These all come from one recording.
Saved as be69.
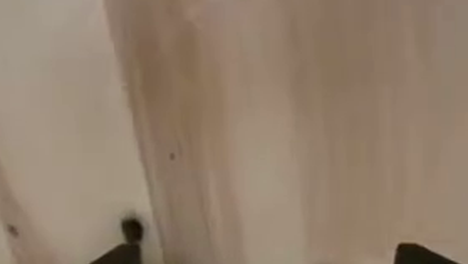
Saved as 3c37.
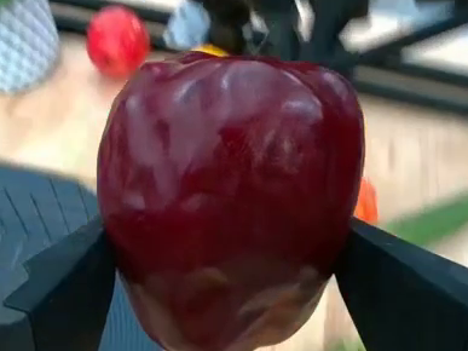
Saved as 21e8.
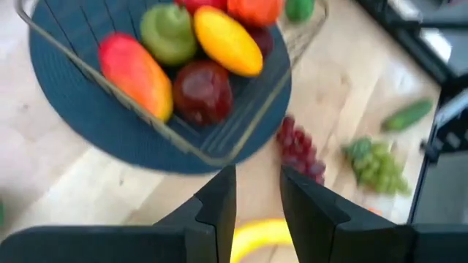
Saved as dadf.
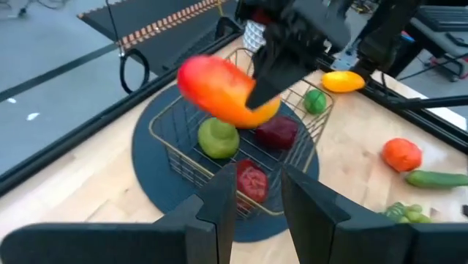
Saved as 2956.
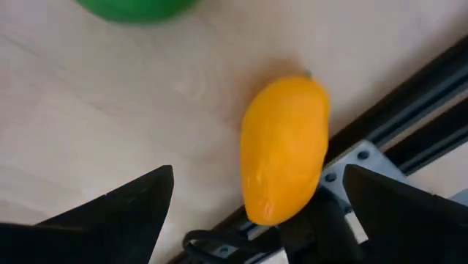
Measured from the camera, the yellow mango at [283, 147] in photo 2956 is fifteen centimetres away.
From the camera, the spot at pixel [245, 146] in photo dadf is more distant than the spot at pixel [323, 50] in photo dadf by twenty-seven centimetres.
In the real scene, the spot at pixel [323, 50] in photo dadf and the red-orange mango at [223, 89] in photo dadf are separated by eleven centimetres, point to point.
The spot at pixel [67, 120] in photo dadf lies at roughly one hundred thirty-six centimetres from the camera.
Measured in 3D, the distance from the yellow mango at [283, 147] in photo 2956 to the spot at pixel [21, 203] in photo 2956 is twenty-four centimetres.
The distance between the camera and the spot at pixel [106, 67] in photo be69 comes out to fifteen centimetres.
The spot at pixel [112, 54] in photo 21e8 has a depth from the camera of twenty-seven centimetres.
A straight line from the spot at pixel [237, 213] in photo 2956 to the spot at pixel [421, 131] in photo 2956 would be eighteen centimetres long.
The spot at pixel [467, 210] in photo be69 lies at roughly seventeen centimetres from the camera.
